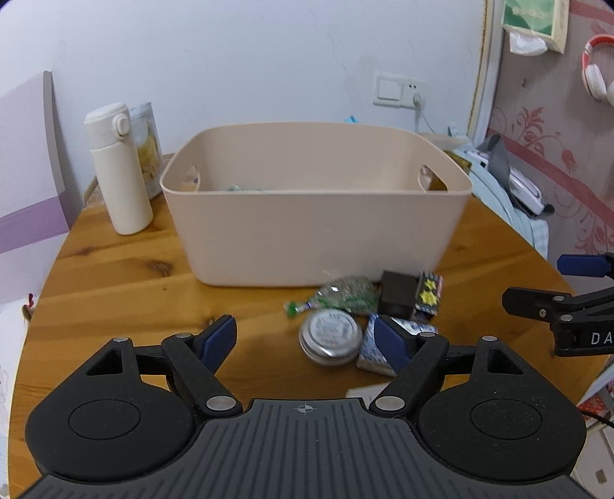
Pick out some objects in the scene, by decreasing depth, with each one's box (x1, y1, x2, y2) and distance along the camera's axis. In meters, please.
white power outlet: [373, 72, 429, 109]; 0.641 m
white thermos bottle: [84, 102, 153, 235]; 0.271 m
green plastic bottle: [284, 276, 379, 317]; 0.237 m
beige plastic bin: [160, 122, 472, 286]; 0.205 m

